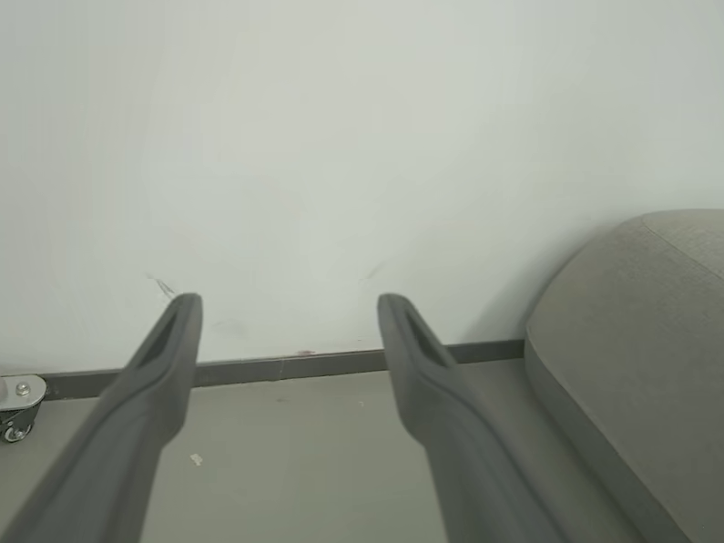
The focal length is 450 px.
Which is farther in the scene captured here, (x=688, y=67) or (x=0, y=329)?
(x=688, y=67)

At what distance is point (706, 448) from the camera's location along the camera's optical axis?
480 millimetres

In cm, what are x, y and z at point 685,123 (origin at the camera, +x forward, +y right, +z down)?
(59.2, 40.4, -18.6)

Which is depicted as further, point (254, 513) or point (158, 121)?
point (254, 513)

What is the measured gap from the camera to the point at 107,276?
460mm

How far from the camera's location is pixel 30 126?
1.127 feet

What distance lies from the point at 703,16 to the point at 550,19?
0.195m

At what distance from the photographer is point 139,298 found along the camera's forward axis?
49.3 cm

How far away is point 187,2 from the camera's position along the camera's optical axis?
33.1 centimetres

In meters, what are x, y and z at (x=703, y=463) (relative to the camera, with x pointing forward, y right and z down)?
(0.482, 0.335, 0.188)

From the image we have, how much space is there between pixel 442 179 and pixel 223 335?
13.23 inches

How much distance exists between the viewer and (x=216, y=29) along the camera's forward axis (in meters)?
0.351

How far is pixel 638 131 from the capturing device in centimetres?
57.7

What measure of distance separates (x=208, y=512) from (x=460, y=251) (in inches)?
17.27

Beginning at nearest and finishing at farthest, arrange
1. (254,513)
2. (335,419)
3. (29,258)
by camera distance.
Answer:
(29,258) < (254,513) < (335,419)

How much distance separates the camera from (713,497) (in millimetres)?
475

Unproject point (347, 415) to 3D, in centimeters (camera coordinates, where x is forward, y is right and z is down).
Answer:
(63.7, -2.1, 20.1)

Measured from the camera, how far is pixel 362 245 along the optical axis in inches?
21.78

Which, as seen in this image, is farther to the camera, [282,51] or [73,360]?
[73,360]

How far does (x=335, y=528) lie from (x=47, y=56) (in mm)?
553

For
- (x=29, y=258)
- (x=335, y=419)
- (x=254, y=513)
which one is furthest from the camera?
(x=335, y=419)

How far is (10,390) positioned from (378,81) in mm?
529

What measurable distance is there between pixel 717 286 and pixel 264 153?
477mm
